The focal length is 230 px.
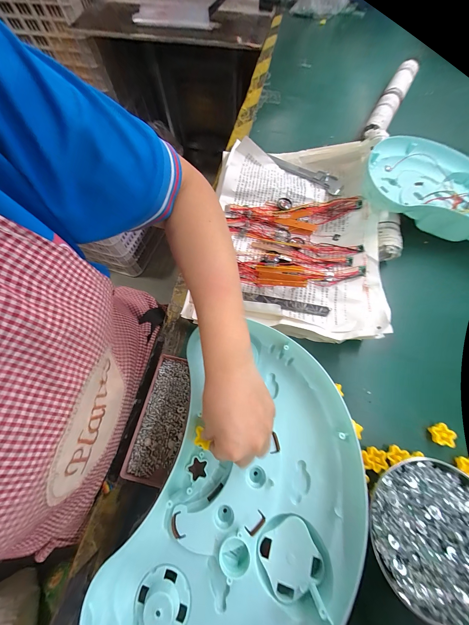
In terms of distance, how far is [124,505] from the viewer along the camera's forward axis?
0.293m

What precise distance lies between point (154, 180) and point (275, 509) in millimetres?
355

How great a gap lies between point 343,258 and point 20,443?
44.0 cm

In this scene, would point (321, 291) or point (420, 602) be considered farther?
point (321, 291)

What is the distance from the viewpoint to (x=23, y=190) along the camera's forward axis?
0.497 ft

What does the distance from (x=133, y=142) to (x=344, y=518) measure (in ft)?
1.315

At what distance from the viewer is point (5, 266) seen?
138 mm

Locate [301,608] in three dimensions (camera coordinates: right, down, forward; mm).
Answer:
(63, 280, 216)

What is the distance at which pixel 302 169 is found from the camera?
1.573 ft

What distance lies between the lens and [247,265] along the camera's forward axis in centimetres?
39.4

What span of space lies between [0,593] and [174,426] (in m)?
0.928

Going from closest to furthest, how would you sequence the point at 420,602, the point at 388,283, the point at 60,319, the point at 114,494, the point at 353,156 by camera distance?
the point at 60,319 → the point at 420,602 → the point at 114,494 → the point at 353,156 → the point at 388,283

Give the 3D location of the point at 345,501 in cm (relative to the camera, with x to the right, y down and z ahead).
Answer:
(11.6, 19.7, 23.8)

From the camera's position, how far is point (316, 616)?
20.7 centimetres

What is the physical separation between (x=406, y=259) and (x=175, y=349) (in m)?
0.477

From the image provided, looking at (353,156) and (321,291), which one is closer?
(321,291)

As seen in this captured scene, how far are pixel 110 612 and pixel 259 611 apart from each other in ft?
0.455

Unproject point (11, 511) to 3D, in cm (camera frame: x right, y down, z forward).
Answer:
(-14.0, 12.5, 14.4)

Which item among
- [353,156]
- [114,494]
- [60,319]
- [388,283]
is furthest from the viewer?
[388,283]

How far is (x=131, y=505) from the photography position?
294 mm

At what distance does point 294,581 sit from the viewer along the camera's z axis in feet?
0.742

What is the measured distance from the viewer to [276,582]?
227 millimetres

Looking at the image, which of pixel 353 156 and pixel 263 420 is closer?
pixel 263 420
